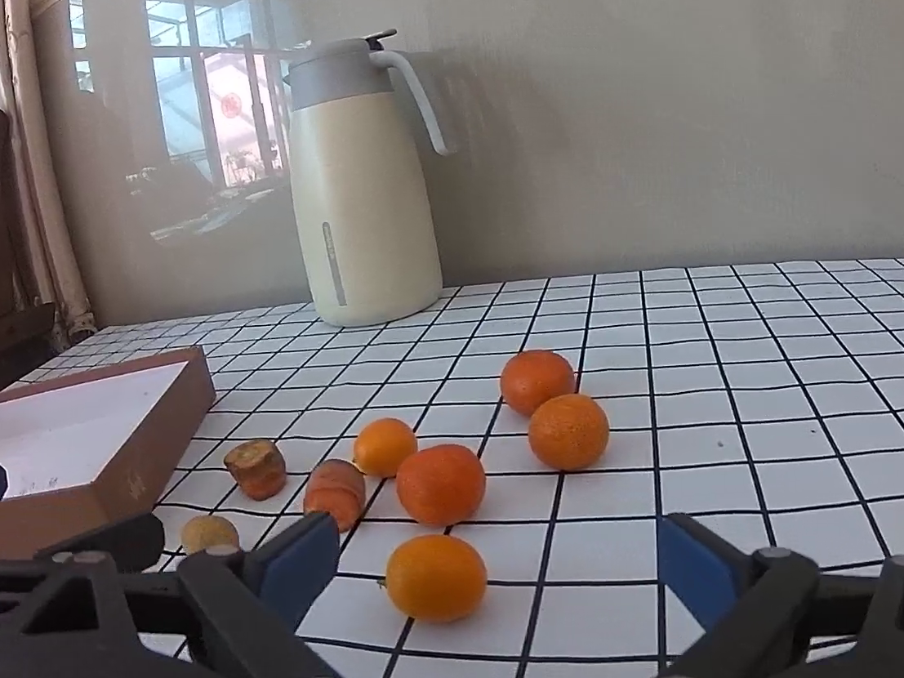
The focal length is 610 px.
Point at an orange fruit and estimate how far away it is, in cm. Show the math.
Pixel: (441, 479)
Endpoints: (398, 498), (484, 472)
Apparent size = √((484 − 398)² + (498 − 472)²) = 90 px
Physical size ≈ 4.0 cm
Depth = focal length × physical size ÷ apparent size = 610 × 4.0 ÷ 90 = 27.1 cm
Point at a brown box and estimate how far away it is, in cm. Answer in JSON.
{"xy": [87, 447], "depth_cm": 39.7}
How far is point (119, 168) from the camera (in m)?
0.707
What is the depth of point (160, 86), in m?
0.648
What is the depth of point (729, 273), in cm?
56.4
